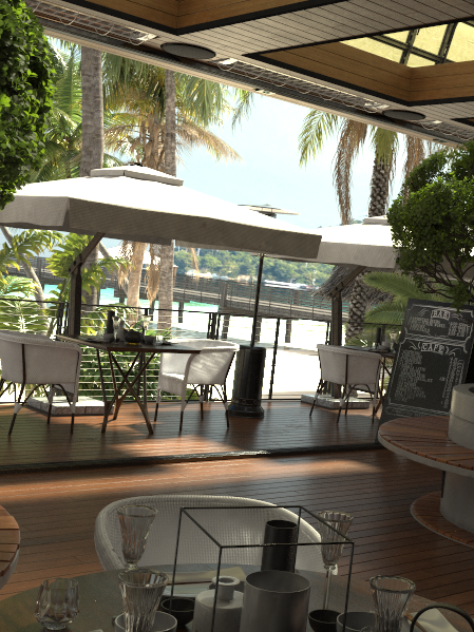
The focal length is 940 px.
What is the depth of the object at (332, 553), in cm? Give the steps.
Endpoints: (321, 510), (327, 609)
Actual span ≈ 21.8 cm
Apparent span = √((327 − 321)² + (609 − 510)²) = 99 px
Depth = focal length × actual span / apparent span = 940 × 21.8 / 99 = 207.0 cm
